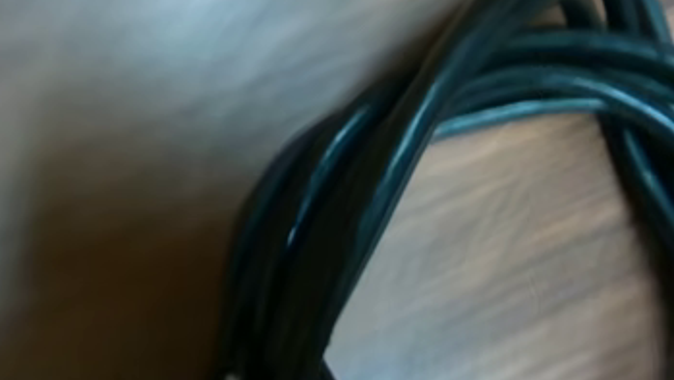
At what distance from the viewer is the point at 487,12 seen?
0.366ft

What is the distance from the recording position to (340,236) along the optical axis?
0.342 feet

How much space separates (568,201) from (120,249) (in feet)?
0.278

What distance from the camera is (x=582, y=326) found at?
13.0 cm

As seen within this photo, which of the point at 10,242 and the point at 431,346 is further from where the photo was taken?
the point at 431,346

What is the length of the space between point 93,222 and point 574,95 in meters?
0.089

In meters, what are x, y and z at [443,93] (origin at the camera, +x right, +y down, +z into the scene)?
(0.018, -0.017, 0.108)

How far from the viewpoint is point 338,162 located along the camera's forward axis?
0.352 ft

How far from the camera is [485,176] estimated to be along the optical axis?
12.1 centimetres

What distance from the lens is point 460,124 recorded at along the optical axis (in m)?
0.116

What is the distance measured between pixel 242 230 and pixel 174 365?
2.6 centimetres

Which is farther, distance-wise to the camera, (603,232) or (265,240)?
(603,232)

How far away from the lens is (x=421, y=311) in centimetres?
12.0

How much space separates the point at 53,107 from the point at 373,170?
0.178 ft

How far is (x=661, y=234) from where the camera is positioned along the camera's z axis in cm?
13.0

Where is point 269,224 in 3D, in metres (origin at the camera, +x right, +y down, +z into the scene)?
(-0.012, 0.006, 0.106)

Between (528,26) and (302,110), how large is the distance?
0.045 metres

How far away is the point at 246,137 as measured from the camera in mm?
109

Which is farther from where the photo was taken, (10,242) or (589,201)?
(589,201)

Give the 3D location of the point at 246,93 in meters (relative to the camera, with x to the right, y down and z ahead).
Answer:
(-0.016, -0.017, 0.108)
